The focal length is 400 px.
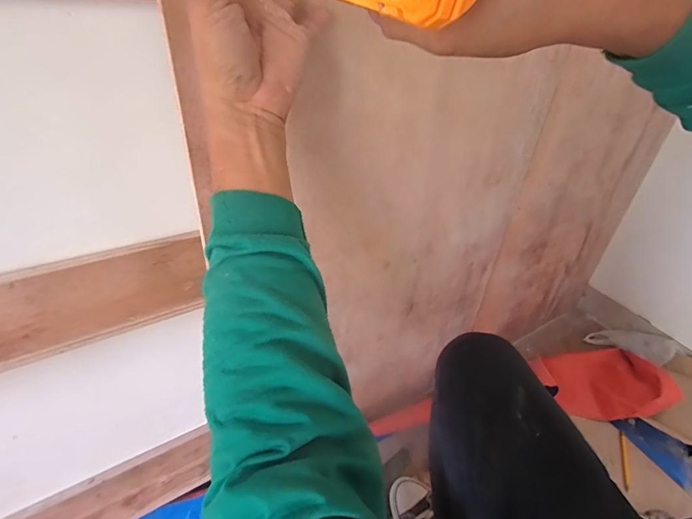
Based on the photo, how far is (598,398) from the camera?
3.470ft

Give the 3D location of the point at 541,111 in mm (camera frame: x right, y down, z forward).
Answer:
(348, -263, 684)

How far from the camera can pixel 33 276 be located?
46.6cm

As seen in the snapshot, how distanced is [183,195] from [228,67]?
258 millimetres

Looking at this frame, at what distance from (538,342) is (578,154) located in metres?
0.63

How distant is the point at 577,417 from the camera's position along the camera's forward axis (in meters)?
0.99

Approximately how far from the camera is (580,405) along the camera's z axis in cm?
105.4

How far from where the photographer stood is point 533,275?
3.445 feet

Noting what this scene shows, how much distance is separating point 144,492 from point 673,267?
1.34m

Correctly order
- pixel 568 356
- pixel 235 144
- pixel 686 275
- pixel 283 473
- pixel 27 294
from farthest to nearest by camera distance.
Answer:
pixel 568 356, pixel 686 275, pixel 27 294, pixel 235 144, pixel 283 473

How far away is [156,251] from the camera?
0.53 m

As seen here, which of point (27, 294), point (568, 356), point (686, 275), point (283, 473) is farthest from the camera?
point (568, 356)

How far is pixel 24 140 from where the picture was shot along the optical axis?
0.44 m

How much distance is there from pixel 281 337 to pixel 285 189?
123 millimetres

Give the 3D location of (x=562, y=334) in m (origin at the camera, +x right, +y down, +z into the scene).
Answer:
(0.709, 0.245, 1.250)

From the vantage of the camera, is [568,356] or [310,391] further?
[568,356]

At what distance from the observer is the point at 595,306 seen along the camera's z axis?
1.32 metres

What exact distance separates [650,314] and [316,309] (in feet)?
4.23

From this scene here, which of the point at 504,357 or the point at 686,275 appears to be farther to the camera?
the point at 686,275

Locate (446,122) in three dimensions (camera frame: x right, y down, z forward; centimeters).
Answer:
(15.4, -20.7, 59.4)

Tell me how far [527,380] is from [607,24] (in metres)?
0.46

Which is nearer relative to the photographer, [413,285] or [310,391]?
[310,391]

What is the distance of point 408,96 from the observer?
20.39 inches
